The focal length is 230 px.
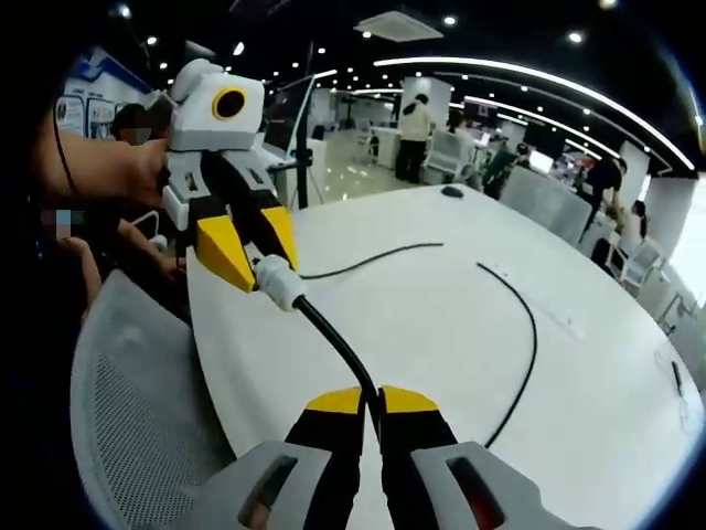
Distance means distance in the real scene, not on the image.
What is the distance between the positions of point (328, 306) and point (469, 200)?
0.805 meters

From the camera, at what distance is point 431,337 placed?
33.4 centimetres

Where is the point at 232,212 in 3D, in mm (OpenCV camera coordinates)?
(-101, -48, 155)

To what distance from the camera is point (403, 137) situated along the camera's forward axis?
10.264 ft

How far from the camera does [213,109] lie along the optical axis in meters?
0.107

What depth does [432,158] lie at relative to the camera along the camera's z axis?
260.8 centimetres

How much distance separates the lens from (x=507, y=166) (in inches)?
77.63

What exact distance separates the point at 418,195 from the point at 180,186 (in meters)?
0.827

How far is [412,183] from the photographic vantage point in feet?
11.532

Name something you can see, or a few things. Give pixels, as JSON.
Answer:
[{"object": "mesh chair", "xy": [134, 410]}]

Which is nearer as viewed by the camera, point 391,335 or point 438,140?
point 391,335

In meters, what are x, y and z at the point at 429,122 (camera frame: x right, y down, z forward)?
(0.976, -2.263, 2.824)

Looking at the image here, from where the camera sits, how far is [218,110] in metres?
0.111

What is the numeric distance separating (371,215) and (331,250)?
0.675 feet

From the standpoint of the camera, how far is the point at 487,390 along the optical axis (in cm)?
26.3

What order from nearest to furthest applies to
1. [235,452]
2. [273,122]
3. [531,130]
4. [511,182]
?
1. [235,452]
2. [273,122]
3. [511,182]
4. [531,130]

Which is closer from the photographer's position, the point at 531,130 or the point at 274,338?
the point at 274,338

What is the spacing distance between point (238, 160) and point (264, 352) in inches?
9.50
